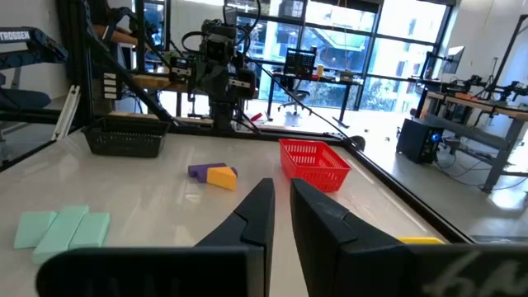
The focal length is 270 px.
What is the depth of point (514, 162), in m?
2.814
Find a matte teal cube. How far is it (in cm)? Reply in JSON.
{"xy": [88, 238], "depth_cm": 30.5}
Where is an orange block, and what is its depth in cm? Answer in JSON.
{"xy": [220, 174], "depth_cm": 48.1}
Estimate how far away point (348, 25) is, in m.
4.123
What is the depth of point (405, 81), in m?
4.384
